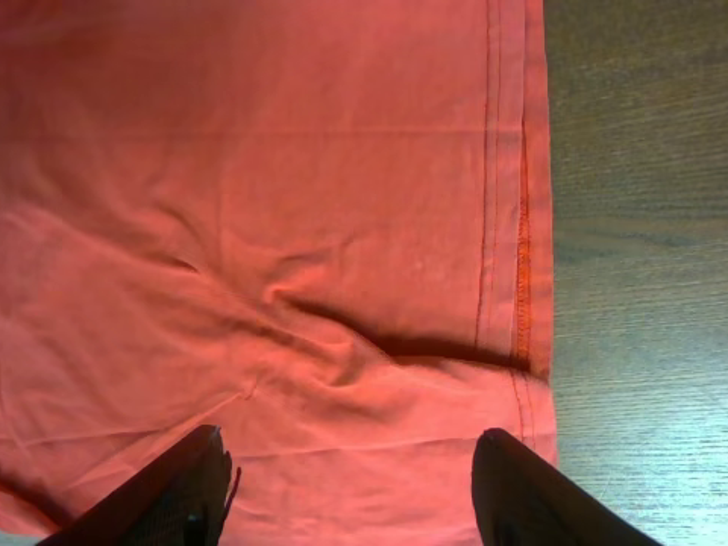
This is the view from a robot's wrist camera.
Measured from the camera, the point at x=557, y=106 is 260 millimetres away.
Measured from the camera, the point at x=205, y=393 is 313 millimetres away.
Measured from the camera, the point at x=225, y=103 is 289 millimetres away.
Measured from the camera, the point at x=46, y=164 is 315 millimetres away.
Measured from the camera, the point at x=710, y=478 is 267 millimetres away.
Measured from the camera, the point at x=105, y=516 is 59 millimetres away.
